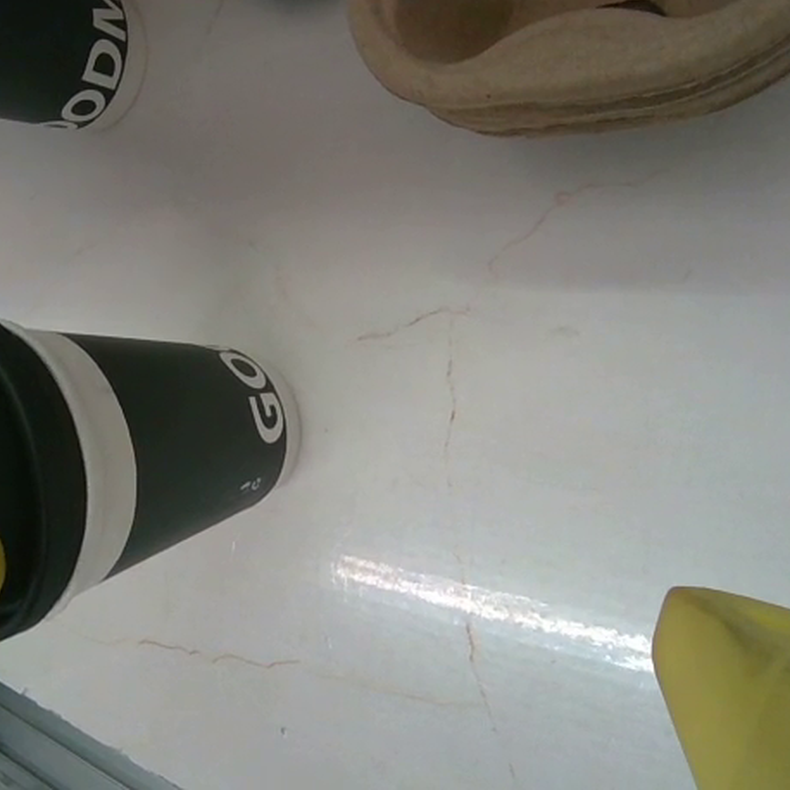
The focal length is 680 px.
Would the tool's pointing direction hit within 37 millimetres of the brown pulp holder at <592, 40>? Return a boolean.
false

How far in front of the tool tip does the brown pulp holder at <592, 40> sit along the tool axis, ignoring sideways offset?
7.9 centimetres or so.

